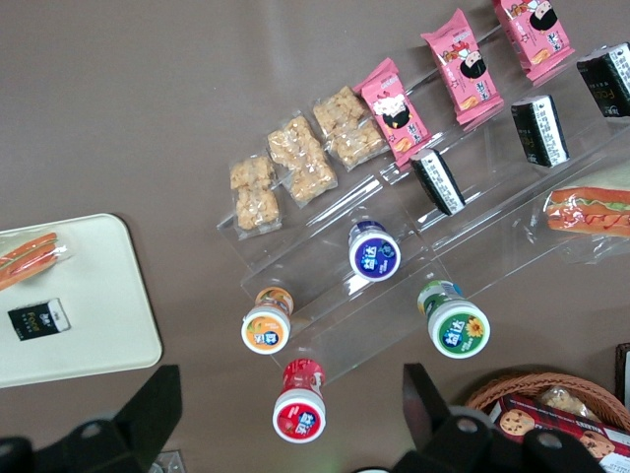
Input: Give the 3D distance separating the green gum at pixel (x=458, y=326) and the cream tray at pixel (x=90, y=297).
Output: 57.3 cm.
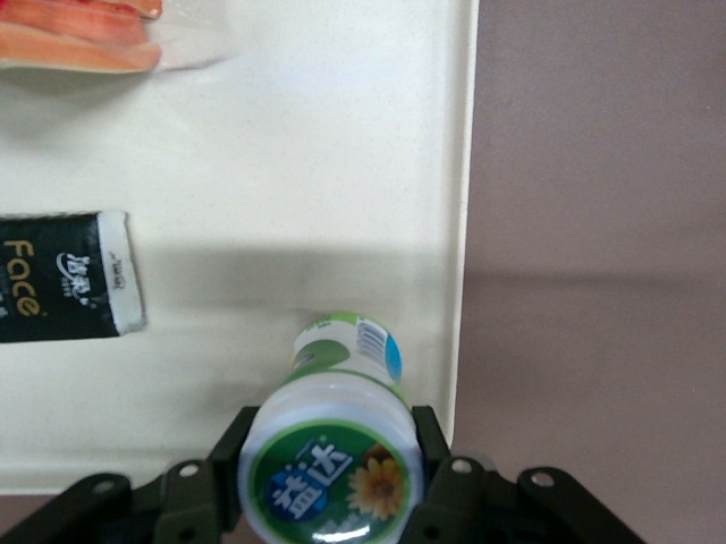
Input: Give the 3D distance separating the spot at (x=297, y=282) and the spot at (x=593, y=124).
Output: 15.5 cm.
